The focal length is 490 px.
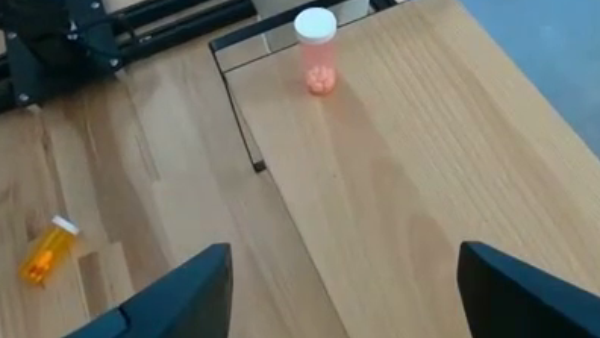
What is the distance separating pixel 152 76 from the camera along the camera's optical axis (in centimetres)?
57.8

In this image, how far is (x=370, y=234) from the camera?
0.997ft

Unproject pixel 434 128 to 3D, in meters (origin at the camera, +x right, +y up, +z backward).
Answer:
(0.092, 0.028, -0.336)

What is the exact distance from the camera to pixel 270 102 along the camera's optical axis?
14.17 inches

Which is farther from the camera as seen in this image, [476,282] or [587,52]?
[587,52]

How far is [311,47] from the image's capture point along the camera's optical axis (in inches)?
12.63

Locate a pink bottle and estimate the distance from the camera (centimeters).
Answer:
(317, 52), 32.3 centimeters

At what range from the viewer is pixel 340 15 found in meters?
0.405

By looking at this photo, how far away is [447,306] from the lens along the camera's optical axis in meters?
0.278

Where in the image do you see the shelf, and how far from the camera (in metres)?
(449, 132), 0.334 metres

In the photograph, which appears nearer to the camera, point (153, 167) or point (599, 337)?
point (599, 337)

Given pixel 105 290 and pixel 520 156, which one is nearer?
pixel 520 156

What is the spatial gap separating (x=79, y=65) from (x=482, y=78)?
0.443 metres

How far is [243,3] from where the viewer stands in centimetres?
60.2

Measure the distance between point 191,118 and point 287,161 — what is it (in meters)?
0.240

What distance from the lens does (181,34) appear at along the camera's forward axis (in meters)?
0.592

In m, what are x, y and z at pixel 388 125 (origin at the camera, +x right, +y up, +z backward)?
(0.061, 0.030, -0.341)

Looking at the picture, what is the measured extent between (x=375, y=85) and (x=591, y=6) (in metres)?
1.741

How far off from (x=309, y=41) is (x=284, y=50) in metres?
0.072
